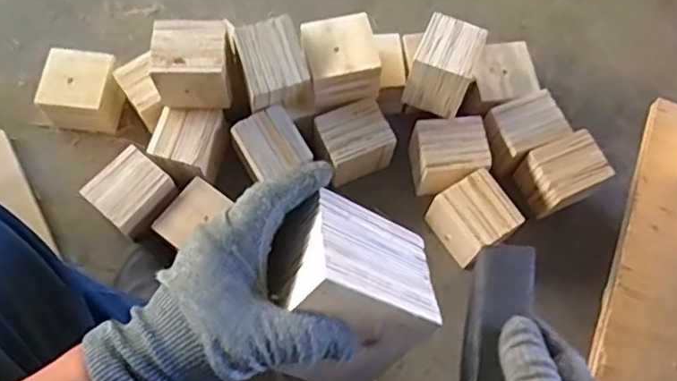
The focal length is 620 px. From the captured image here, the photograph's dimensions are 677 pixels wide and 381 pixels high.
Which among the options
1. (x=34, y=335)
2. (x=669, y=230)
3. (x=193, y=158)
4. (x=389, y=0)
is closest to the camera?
(x=34, y=335)

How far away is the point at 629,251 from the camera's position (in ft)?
2.359

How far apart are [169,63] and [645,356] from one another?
65.7 centimetres

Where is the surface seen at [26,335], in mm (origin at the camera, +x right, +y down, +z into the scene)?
(-207, 97, 412)

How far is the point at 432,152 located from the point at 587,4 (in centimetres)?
46.0

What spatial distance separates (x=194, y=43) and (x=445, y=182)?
0.376 metres

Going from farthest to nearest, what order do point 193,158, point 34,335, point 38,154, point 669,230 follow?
point 38,154, point 193,158, point 669,230, point 34,335

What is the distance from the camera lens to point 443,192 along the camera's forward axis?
0.817 m

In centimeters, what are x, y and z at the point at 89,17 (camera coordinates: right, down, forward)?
(-40.4, -28.1, 100.7)

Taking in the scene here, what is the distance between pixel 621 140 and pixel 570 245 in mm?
199

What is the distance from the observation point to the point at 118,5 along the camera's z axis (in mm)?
1032

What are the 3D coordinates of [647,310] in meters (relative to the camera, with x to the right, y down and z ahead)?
(0.347, 0.135, 0.691)

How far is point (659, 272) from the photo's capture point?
0.705m

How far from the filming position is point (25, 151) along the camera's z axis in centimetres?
94.2

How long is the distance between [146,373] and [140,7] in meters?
0.831

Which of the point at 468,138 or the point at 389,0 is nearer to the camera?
the point at 468,138

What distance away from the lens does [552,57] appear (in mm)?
1015

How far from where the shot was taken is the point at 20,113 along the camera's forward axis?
0.962m

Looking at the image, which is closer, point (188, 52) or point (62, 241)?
point (188, 52)

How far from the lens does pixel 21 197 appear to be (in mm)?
867

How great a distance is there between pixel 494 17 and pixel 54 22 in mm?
733

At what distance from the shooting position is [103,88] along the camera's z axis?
883 millimetres

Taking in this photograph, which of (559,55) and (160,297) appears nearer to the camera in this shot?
(160,297)
